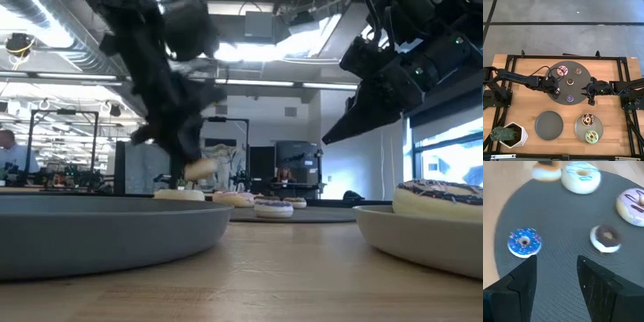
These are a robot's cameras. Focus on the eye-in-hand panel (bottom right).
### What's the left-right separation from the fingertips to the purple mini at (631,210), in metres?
Right: 0.147 metres.

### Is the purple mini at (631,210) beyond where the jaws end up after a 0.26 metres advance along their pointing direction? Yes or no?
No.

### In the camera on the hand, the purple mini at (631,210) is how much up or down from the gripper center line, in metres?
Up: 0.018 metres.

